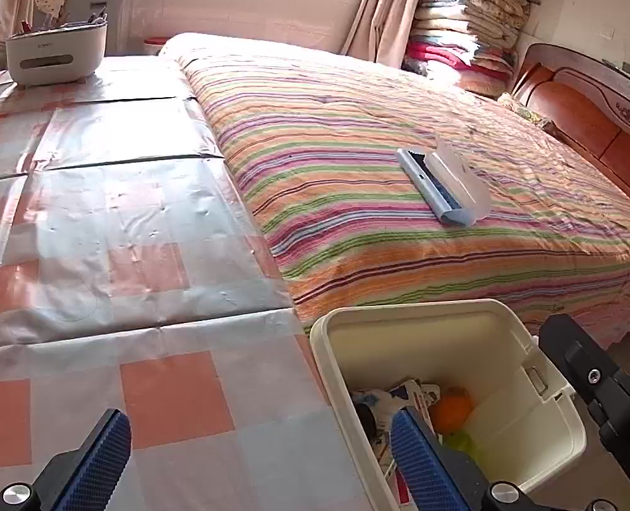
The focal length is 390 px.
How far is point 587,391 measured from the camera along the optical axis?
0.114 metres

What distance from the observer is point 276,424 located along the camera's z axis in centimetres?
20.0

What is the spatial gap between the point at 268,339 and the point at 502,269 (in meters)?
0.339

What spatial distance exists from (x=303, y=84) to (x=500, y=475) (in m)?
0.804

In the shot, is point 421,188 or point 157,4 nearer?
point 421,188

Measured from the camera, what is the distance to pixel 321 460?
18.9 cm

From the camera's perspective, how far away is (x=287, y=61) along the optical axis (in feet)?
3.394

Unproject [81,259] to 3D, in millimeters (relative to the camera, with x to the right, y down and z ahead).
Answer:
(-175, -2, 258)

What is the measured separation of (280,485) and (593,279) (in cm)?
71.9

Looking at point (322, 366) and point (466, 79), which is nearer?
point (322, 366)

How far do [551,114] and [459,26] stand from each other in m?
0.818

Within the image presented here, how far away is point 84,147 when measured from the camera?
403mm

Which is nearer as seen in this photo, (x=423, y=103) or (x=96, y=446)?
(x=96, y=446)

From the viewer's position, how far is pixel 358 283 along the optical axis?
34.5 cm

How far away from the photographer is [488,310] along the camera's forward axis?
0.341 metres

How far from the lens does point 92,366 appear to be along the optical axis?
0.193 m

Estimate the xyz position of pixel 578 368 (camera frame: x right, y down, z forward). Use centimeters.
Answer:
(10.4, 3.8, 12.1)

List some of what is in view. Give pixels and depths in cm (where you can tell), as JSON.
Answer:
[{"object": "striped bed", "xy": [384, 109], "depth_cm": 78.7}, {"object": "white organizer", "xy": [55, 52], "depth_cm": 54.5}, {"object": "blue-and-white case", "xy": [444, 185]}, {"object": "bin", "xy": [435, 355], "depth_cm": 34.1}, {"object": "checked tablecloth", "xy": [68, 292], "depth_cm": 23.0}]
